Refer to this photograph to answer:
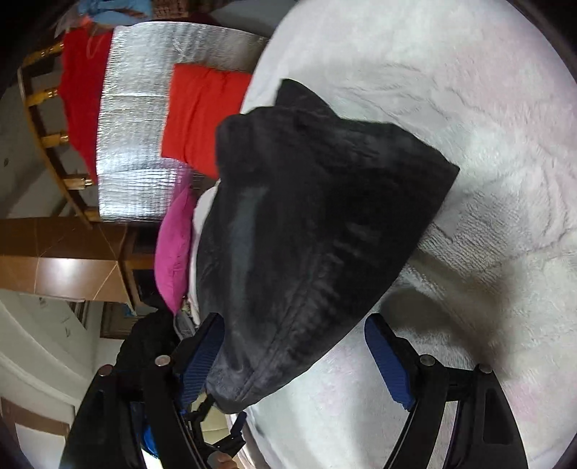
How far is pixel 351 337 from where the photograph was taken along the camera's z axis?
0.14 meters

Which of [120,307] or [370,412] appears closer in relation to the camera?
[370,412]

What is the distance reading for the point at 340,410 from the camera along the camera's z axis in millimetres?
134

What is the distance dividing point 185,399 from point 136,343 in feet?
3.24

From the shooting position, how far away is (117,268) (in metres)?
0.86

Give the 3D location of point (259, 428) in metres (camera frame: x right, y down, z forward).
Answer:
(-0.056, 0.304, 0.297)

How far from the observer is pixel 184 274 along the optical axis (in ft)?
2.34

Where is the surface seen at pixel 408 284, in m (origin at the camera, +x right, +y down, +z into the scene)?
(0.061, 0.016, 0.105)

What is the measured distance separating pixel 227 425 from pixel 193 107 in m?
1.17

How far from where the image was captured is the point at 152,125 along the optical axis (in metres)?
0.67

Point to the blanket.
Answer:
(469, 108)

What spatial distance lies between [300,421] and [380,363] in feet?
0.52

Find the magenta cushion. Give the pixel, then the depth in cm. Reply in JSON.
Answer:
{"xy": [173, 253], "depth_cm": 61.2}

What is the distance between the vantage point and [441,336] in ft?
0.27

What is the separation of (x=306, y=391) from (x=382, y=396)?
0.302 feet

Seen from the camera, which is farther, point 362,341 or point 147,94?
point 147,94

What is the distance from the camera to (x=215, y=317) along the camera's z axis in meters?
0.11

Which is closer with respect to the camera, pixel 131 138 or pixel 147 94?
pixel 147 94

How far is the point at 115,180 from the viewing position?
2.454 ft
